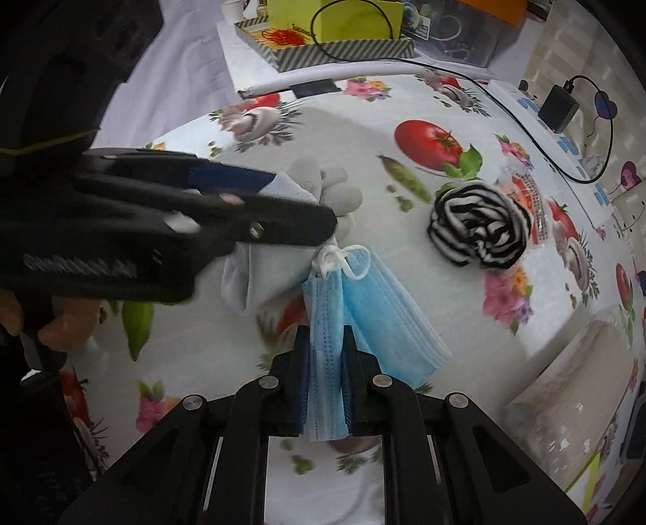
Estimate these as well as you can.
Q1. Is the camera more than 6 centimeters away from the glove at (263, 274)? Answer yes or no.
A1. Yes.

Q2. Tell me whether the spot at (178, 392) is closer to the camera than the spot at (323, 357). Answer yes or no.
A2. No.

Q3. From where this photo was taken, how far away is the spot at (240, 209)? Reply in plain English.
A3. Looks like 7.5 centimeters.

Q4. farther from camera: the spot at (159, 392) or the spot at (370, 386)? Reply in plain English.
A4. Probably the spot at (159, 392).

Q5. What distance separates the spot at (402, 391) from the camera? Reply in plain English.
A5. About 7.1 centimeters.

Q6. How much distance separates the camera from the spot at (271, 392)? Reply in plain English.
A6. I'd say 7.2 centimeters.

